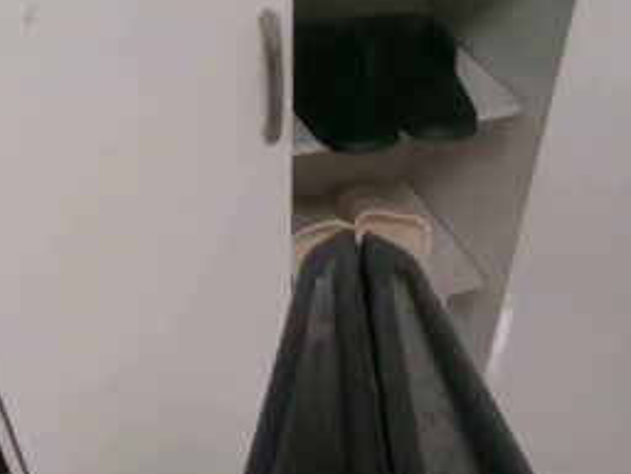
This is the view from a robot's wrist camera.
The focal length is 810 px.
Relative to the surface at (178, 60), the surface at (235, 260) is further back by 0.126 m.
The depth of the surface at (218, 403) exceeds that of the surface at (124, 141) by 0.208 m.
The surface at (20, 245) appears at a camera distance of 0.577 m.
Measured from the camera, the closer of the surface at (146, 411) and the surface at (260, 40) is the surface at (260, 40).
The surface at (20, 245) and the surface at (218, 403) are 0.273 m apart.
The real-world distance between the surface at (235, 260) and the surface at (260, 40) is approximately 0.190 m.
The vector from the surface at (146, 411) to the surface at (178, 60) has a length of 0.350 m.
